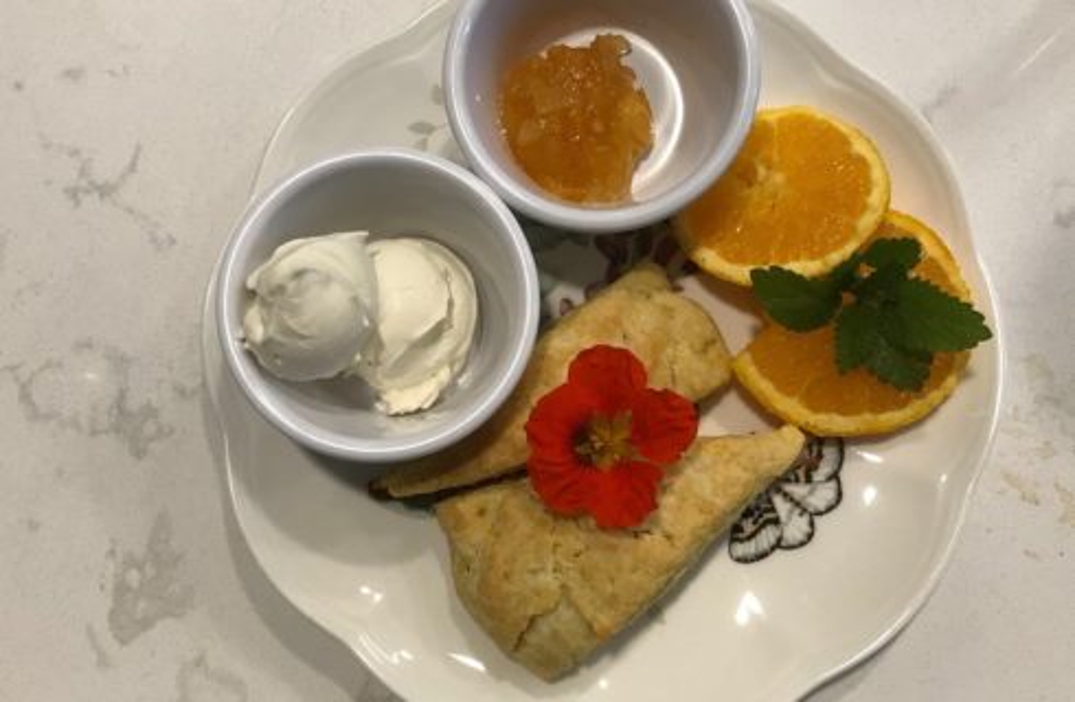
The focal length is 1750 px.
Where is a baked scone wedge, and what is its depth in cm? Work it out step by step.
Pixel: (586, 562)
Endpoints: (468, 606), (801, 448)
Apparent size = sqrt((801 - 468)^2 + (606 - 448)^2) = 369 px
Real size: about 10.0 cm
Distance from the camera = focal length * real size / apparent size = 1750 * 10.0 / 369 = 47.4 cm
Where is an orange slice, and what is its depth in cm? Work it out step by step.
Pixel: (856, 391)
Endpoints: (773, 413), (966, 284)
Apparent size = sqrt((966 - 773)^2 + (413 - 284)^2) = 232 px
Real size: about 6.5 cm
Distance from the camera = focal length * real size / apparent size = 1750 * 6.5 / 232 = 49.0 cm
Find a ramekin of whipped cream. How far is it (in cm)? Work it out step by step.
Pixel: (374, 308)
Endpoints: (207, 365), (532, 255)
Apparent size = sqrt((532 - 207)^2 + (365 - 255)^2) = 343 px
Real size: about 9.1 cm
Distance from the camera = focal length * real size / apparent size = 1750 * 9.1 / 343 = 46.4 cm
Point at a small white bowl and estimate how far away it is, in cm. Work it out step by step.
Pixel: (387, 216)
Endpoints: (347, 457), (424, 154)
Apparent size = sqrt((424 - 347)^2 + (457 - 154)^2) = 313 px
Real size: about 8.3 cm
Distance from the camera = focal length * real size / apparent size = 1750 * 8.3 / 313 = 46.4 cm
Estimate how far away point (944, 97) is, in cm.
52.0
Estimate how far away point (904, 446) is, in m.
0.49
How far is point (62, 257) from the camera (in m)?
0.52
